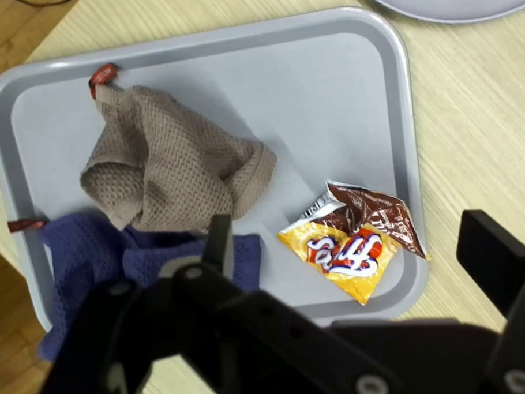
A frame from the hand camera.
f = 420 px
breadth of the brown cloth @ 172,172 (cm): 15.7
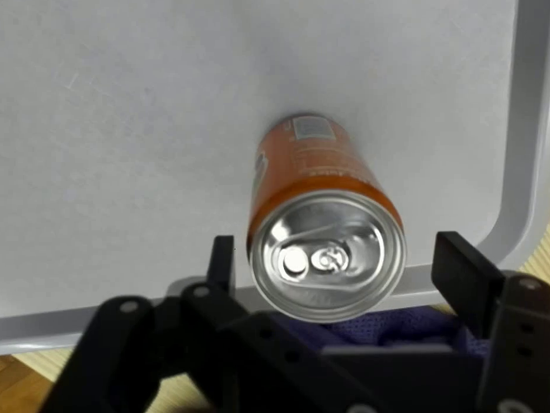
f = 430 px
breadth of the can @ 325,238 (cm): 5.1
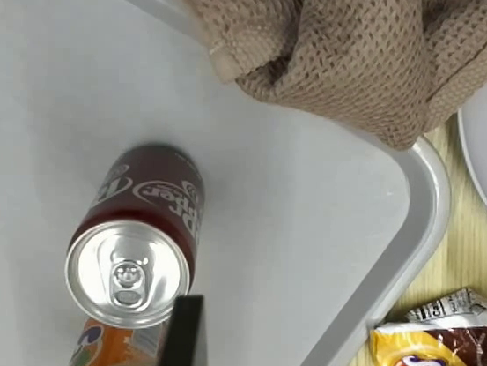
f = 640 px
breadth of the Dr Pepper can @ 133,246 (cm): 4.9
